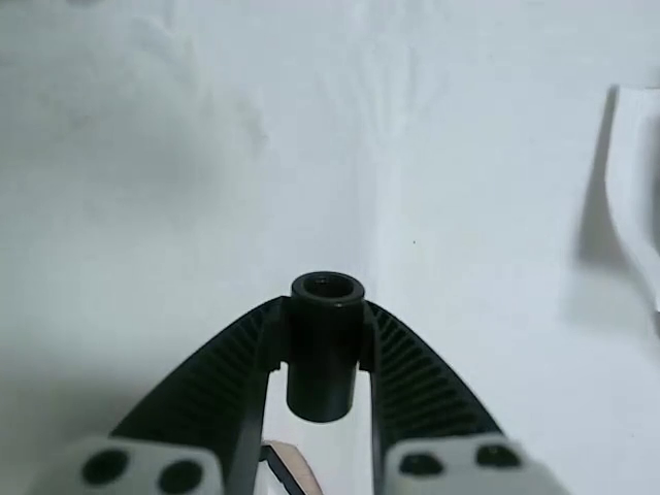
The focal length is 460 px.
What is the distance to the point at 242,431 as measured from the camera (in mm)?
84

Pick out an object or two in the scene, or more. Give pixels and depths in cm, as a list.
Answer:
- white table (206, 156): 21.7 cm
- black sleeve (325, 364): 12.8 cm

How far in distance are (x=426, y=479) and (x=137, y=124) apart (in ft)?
0.652

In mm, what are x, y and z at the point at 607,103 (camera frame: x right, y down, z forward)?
(129, -69, 224)

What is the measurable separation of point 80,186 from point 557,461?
0.937ft

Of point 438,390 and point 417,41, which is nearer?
point 438,390

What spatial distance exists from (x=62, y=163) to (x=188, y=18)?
0.286ft

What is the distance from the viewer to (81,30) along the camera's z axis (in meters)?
0.204

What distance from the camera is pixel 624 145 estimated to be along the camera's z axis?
0.740 ft

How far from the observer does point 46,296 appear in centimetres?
22.3

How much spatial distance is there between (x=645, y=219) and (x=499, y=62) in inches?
4.16

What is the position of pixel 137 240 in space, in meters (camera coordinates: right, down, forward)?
(-0.096, -0.003, 0.222)

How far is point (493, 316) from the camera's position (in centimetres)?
24.1

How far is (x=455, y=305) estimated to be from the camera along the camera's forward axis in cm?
23.9

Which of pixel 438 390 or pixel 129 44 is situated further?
pixel 129 44

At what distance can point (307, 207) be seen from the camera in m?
0.225

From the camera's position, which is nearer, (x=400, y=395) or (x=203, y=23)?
(x=400, y=395)

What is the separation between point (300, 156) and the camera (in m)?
0.220
